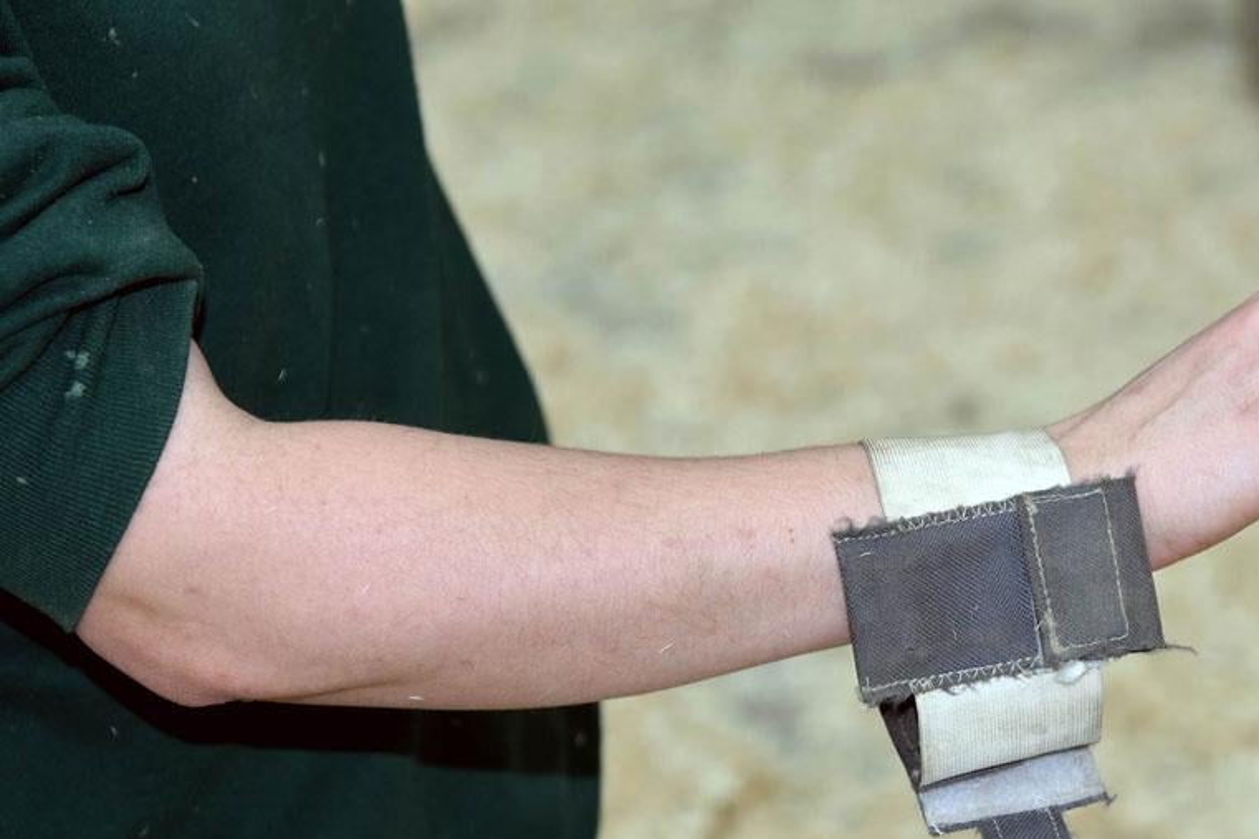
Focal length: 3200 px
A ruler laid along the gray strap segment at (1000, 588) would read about 7.6 centimeters.
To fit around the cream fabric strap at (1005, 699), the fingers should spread 4.7 centimeters.
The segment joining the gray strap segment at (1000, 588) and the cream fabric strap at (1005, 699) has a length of 2.8 centimeters.
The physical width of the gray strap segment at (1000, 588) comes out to 4.3 centimeters.
